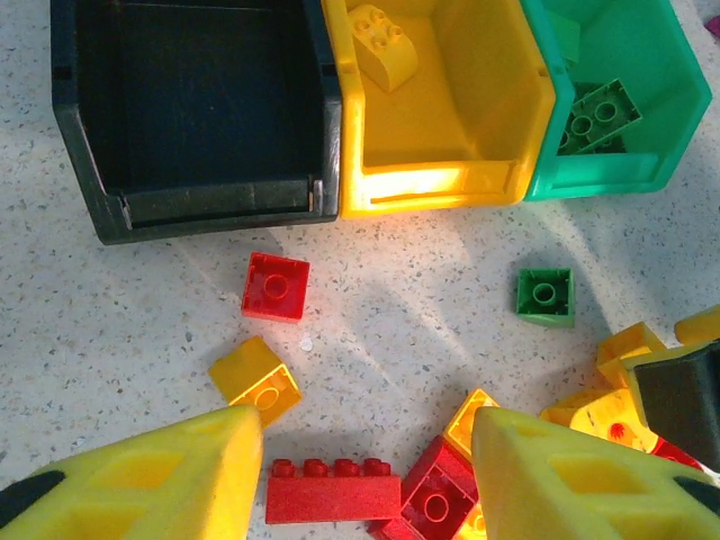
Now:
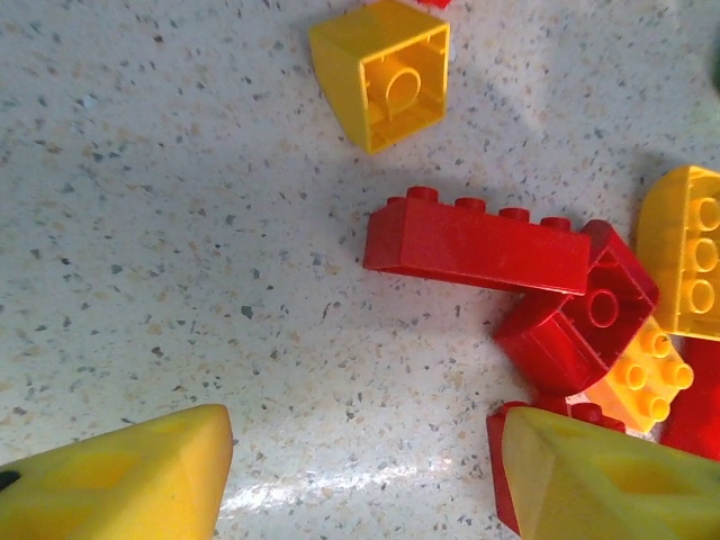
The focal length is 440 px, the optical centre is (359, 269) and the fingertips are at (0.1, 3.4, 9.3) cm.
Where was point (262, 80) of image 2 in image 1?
[185, 398]
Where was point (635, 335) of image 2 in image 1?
[463, 523]
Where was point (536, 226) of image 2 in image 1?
[358, 476]
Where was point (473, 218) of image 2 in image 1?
[311, 482]
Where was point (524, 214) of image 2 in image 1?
[353, 465]
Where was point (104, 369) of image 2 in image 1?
out of view
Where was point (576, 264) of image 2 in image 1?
[392, 495]
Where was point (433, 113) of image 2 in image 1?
[294, 398]
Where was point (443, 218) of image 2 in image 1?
[292, 487]
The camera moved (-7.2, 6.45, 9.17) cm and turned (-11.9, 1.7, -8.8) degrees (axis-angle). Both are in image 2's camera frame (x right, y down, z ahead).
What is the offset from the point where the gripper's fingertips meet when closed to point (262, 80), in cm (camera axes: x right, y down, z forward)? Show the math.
In image 1: (185, 398)
Lens distortion: small
Corrected for the turn = (185, 398) rotated by (11.9, -1.7, 8.8) degrees = (165, 276)
Parallax in y = 276 - 80 = 196 px
Pixels from centre = 276 - 269 = 7 px
Depth = (focal length * move down - pixels from centre * move ahead) / parallax = (440 * 6.45 - 7 * 9.17) / 196 = (2838 - 64.19) / 196 = 2773.81 / 196 = 14.2 cm
Right of the camera = (x - centre x) * depth / focal length = (262 - 359) * 14.2 / 440 = -3.1 cm
Down from the camera = (y - centre y) * depth / focal length = (80 - 269) * 14.2 / 440 = -6.1 cm
From the fingertips = (right, down, depth) - fingertips = (-3.1, -6.1, 14.2) - (0.1, 3.4, 9.3) = (-3.2, -9.5, 4.9) cm
Between the fingers? no
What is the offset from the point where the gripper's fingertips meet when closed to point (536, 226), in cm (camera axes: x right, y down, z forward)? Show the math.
In image 1: (358, 476)
Lens distortion: small
Corrected for the turn = (358, 476) rotated by (11.9, -1.7, 8.8) degrees = (323, 370)
Parallax in x = 323 - 536 = -213 px
Pixels from centre = 323 - 359 = -36 px
Depth = (focal length * move right - pixels from centre * move ahead) / parallax = (440 * (-7.2) - (-36) * 9.17) / (-213) = (-3168 - (-330.12)) / (-213) = -2837.88 / (-213) = 13.3 cm
Right of the camera = (x - centre x) * depth / focal length = (536 - 359) * 13.3 / 440 = 5.4 cm
Down from the camera = (y - centre y) * depth / focal length = (226 - 269) * 13.3 / 440 = -1.3 cm
From the fingertips = (right, down, depth) - fingertips = (5.4, -1.3, 13.3) - (0.1, 3.4, 9.3) = (5.3, -4.7, 4.0) cm
Between the fingers? no
